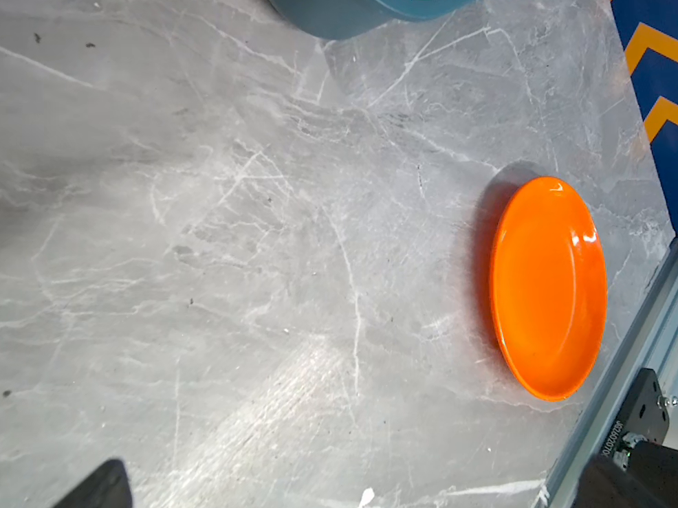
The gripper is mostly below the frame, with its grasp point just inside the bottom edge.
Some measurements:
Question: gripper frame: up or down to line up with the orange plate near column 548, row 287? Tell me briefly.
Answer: Go down.

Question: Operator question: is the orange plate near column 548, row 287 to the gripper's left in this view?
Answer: No

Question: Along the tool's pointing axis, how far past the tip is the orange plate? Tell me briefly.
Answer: Around 235mm to go.

